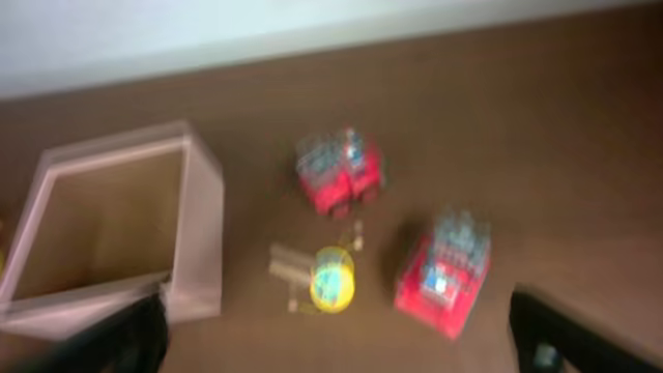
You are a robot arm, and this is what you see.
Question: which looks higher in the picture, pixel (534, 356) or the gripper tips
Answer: the gripper tips

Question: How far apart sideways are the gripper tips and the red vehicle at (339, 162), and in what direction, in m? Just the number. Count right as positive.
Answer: 0.010

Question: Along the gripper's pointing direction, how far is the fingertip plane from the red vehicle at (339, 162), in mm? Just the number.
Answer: 286

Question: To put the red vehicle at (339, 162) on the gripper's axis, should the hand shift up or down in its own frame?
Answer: down

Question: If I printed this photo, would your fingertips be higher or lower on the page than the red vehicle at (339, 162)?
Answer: lower

